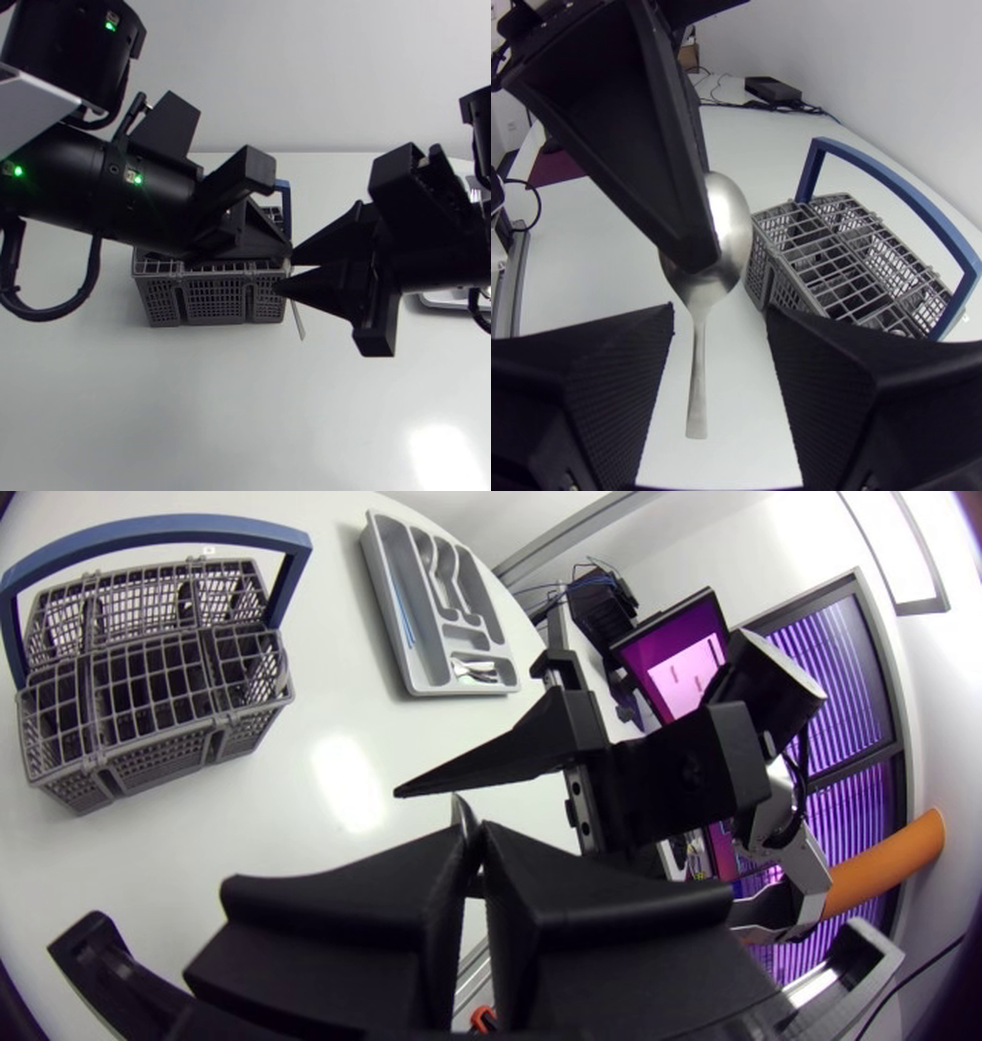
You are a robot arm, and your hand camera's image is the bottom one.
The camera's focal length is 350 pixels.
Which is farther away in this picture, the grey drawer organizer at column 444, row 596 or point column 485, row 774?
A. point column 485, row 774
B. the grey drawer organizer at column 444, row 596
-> B
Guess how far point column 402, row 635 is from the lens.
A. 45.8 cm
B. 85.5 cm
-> A
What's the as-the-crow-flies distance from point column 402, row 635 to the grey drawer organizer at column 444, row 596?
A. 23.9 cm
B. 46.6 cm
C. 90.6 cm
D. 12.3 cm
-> A
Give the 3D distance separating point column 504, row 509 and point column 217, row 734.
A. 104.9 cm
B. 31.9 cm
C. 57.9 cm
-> A
